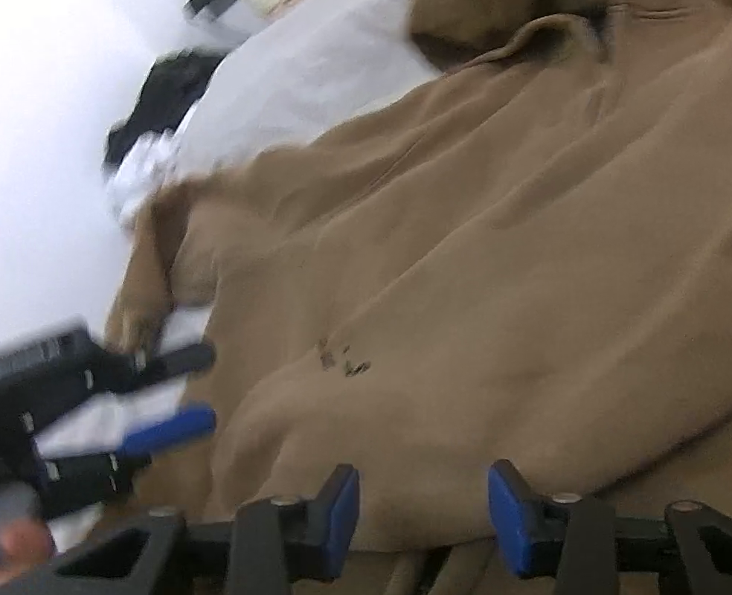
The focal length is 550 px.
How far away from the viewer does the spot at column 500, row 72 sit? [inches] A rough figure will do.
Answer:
17
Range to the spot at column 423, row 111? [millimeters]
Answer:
459
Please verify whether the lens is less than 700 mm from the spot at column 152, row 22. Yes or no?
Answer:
No.
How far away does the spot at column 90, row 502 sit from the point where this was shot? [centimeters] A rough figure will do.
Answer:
22
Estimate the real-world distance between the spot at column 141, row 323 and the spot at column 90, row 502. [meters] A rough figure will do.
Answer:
0.35
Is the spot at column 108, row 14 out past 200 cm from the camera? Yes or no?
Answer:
No.
